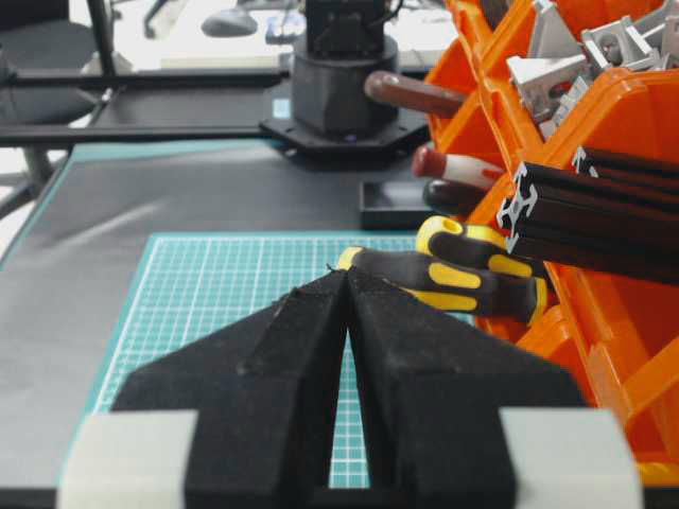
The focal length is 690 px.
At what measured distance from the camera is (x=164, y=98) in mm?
820

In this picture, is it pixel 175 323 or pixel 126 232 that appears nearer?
pixel 175 323

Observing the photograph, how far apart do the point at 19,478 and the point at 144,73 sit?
1.851ft

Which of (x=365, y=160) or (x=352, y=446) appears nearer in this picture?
(x=352, y=446)

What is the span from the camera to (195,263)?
57.0cm

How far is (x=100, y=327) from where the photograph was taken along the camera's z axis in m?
0.53

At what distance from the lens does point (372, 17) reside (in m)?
0.60

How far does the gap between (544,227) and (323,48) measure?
461 millimetres

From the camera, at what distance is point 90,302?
546mm

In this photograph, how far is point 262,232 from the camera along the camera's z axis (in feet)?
1.98

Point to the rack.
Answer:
(626,351)

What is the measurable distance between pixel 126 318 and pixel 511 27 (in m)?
0.35

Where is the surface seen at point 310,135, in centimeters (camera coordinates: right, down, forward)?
(-2.5, -12.9, 68.8)

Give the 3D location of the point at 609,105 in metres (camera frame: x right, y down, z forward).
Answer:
(0.085, -0.050, 0.215)

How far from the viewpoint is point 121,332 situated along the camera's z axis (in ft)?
1.70

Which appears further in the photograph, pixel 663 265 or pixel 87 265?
pixel 87 265

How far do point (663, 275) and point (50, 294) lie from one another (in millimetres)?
481

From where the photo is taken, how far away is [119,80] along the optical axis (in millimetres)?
853
